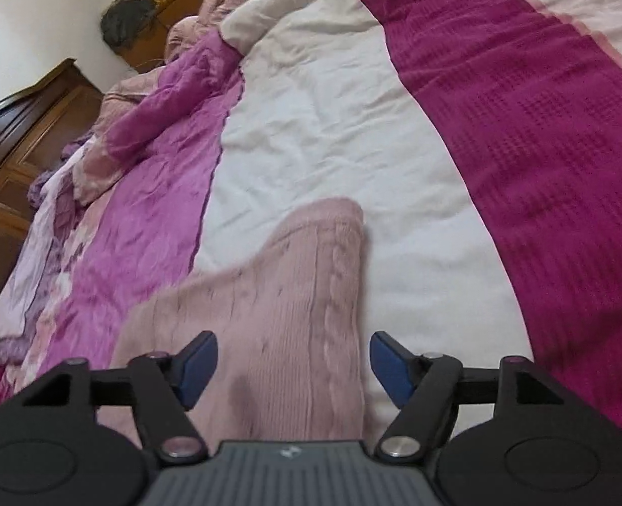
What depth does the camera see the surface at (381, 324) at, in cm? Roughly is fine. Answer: 22
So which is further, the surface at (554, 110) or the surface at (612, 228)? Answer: surface at (554, 110)
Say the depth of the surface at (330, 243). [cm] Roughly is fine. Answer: 23
